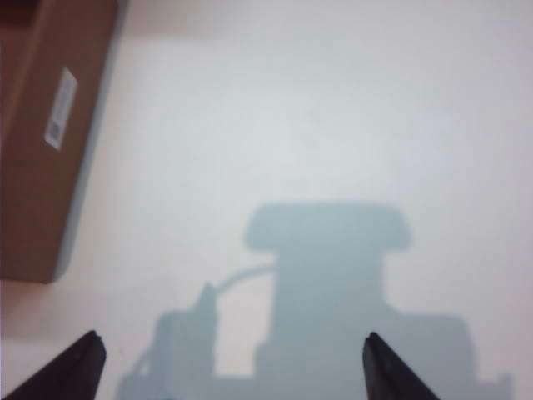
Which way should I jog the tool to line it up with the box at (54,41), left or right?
Left, that's it.
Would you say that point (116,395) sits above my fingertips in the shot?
No.
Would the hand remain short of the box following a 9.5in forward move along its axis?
no
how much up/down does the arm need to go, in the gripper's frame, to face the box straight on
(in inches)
Shift 2in up to line up.
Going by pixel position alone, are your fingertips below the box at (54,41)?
Yes.
